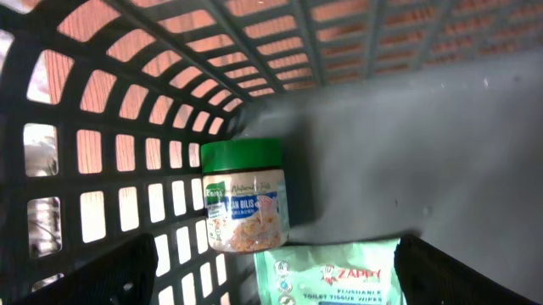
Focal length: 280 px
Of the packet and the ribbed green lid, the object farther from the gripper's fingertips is the packet.
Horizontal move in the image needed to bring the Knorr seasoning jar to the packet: right.
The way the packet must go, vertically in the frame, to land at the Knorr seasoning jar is up.
